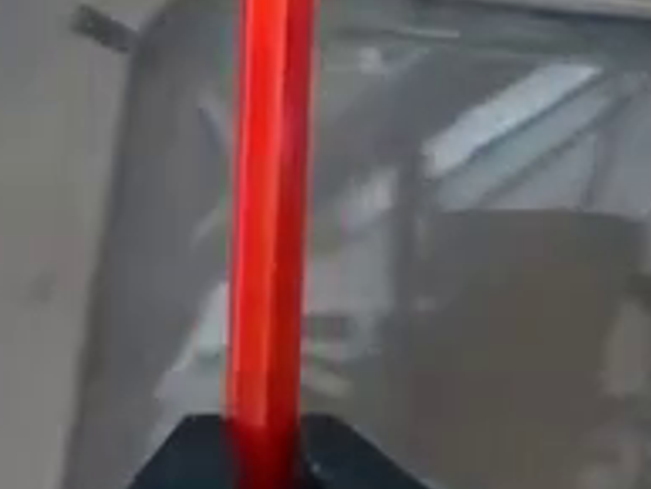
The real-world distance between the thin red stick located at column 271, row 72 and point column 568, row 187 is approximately five inches.
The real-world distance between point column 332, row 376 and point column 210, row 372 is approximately one inch.
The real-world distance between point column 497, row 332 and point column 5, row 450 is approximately four inches.
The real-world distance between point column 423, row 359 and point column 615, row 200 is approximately two inches.
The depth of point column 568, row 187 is eight inches.
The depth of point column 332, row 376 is eight inches.
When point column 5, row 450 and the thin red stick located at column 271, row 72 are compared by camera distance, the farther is point column 5, row 450.
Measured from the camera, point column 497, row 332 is eight inches away.
